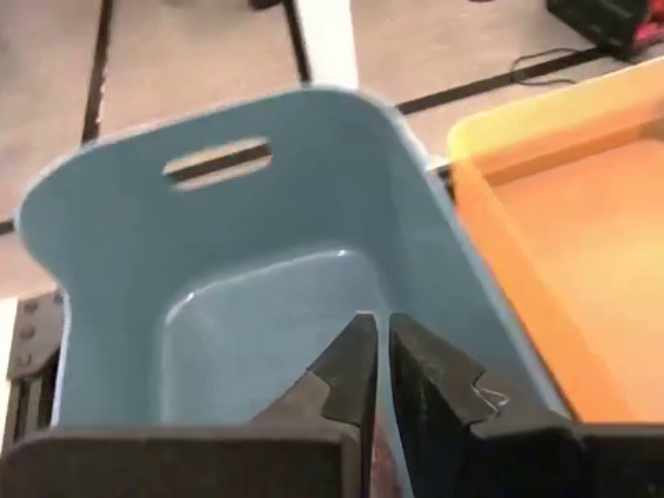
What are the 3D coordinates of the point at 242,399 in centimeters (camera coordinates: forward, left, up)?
(25.5, 5.1, -8.5)

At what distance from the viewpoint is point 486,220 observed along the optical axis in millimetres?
261

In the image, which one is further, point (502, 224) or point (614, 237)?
point (614, 237)

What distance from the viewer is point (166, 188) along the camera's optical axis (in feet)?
0.82

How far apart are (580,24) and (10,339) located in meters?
2.19

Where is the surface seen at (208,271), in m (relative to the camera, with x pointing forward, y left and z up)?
(0.295, 0.081, -0.015)

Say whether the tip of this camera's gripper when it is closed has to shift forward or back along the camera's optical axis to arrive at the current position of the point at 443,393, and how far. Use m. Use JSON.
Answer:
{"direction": "back", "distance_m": 0.043}

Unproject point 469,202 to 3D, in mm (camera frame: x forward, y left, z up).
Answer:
(276, -85, 29)

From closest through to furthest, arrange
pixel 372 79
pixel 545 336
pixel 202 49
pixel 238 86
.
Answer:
pixel 545 336
pixel 372 79
pixel 238 86
pixel 202 49

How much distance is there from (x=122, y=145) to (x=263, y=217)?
87 mm

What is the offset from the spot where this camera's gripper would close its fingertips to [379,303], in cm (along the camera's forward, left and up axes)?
(16.4, -1.7, -1.3)

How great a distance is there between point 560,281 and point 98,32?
9.888 feet

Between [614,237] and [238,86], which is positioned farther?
[238,86]

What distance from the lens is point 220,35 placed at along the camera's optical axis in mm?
2334

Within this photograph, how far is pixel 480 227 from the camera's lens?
0.892ft

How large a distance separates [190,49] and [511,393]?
2577 mm

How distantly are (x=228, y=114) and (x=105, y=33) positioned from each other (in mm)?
2867

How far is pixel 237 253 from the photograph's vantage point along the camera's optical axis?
293mm

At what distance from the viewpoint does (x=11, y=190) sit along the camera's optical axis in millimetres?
1869

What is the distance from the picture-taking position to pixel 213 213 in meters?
0.27

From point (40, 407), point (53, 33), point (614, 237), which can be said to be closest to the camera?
point (40, 407)

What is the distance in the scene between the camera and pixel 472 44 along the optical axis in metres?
1.88

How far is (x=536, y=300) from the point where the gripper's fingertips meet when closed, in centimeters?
15.2

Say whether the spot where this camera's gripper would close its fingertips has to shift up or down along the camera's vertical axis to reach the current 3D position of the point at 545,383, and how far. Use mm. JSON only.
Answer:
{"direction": "down", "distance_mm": 20}

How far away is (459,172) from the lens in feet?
0.90

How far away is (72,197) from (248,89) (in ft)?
6.31

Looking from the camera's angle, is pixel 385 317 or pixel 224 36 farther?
pixel 224 36
